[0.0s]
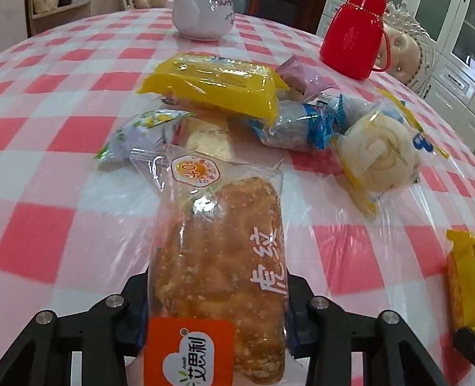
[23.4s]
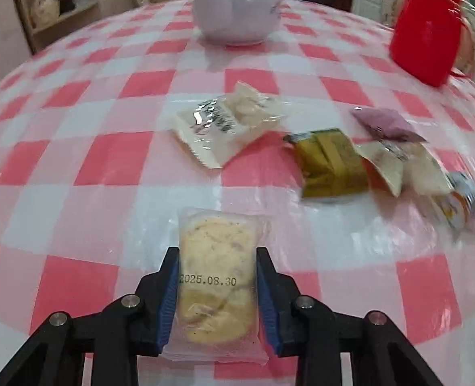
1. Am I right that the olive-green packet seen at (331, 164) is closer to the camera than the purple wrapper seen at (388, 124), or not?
Yes.
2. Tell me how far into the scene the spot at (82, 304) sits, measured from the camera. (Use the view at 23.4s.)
The estimated depth of the spot at (82, 304) from the camera is 4.2 inches.
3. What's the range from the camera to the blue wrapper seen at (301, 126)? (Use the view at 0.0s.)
The blue wrapper seen at (301, 126) appears at a camera distance of 7.9 inches.
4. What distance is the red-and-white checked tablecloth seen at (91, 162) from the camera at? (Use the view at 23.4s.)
As far as I can tell, the red-and-white checked tablecloth seen at (91, 162) is 6.5 inches from the camera.
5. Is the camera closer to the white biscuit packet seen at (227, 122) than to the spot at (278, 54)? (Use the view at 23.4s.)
Yes.
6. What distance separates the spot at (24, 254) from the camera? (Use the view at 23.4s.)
The spot at (24, 254) is at a depth of 4.6 inches.
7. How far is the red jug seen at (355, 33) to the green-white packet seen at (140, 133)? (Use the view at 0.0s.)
The distance separating the red jug seen at (355, 33) and the green-white packet seen at (140, 133) is roughly 20.4 inches.
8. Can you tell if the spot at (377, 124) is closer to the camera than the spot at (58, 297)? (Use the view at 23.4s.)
No.
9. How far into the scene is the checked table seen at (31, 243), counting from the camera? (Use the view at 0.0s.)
The checked table seen at (31, 243) sits 4.5 inches from the camera.
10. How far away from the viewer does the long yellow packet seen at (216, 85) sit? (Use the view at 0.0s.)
Measured from the camera, the long yellow packet seen at (216, 85) is 7.2 inches away.
